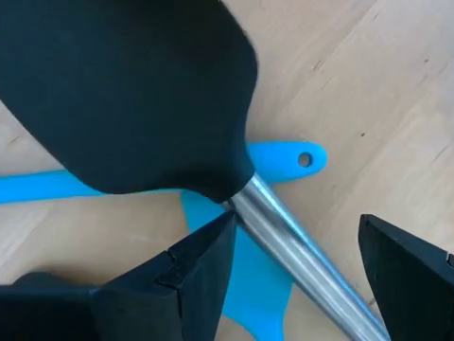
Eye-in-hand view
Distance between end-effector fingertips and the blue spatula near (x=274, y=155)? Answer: 0.036 meters.
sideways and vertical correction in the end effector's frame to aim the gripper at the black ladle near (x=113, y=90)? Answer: Left: 0.062 meters, up: 0.047 meters.
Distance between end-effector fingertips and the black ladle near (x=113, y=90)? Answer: 0.078 meters.
